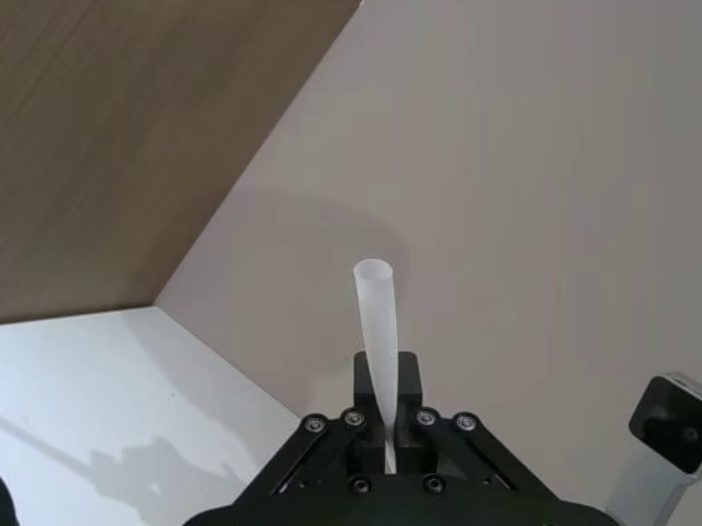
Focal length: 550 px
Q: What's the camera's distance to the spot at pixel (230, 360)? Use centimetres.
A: The camera is 72.8 centimetres from the spot at pixel (230, 360).
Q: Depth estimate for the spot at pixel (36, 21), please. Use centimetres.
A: Maybe 31.8 centimetres.
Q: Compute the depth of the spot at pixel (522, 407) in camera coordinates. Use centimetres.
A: 67.7 centimetres from the camera.
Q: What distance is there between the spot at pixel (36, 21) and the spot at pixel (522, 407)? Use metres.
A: Estimated: 0.626 metres.
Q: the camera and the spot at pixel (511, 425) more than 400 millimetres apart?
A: Yes.
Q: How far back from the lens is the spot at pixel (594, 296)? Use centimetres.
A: The depth is 65.5 centimetres.
